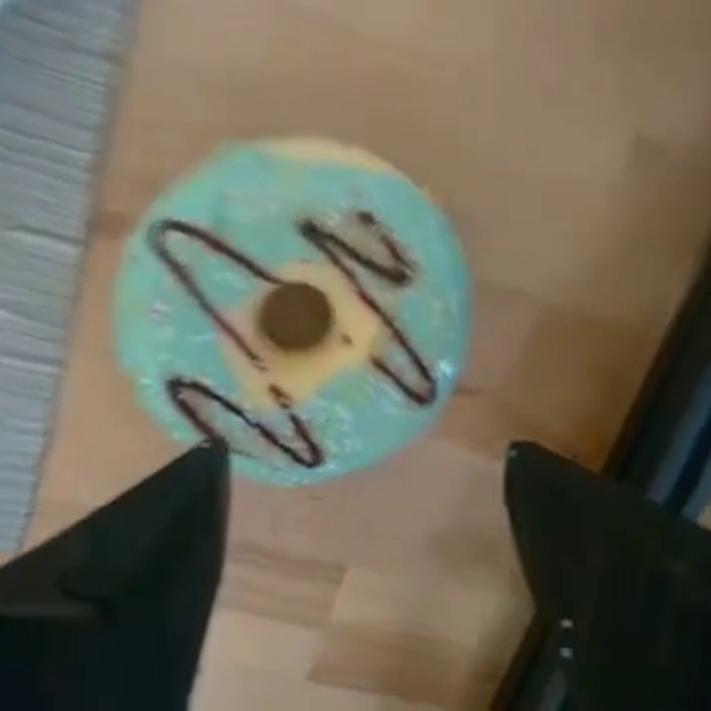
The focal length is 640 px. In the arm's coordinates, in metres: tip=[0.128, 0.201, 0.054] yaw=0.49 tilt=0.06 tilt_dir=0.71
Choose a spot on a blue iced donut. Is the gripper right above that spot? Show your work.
Blue iced donut: at (388, 354)
Going straight down, the gripper lands at: (340, 335)
Gap right in the picture ≈ 0.014 m
Gap up in the picture ≈ -0.005 m
Picture right, in the arm's axes = (cos(yaw), sin(yaw)) = (cos(0.49), sin(0.49)) = (0.882, 0.471)
Picture up, in the arm's axes = (-sin(yaw), cos(yaw)) = (-0.471, 0.882)
Move = gap right · picture right + gap up · picture up = 0.014 · (0.882, 0.471) + (-0.005) · (-0.471, 0.882) = (0.015, 0.002) m
New position = tip + move = (0.128, 0.201) + (0.015, 0.002) = (0.143, 0.203) m
Length of the move = √(0.015² + 0.002²) = 0.015 m
Lined up (within 0.02 m)? 0.015 < 0.02, so yes
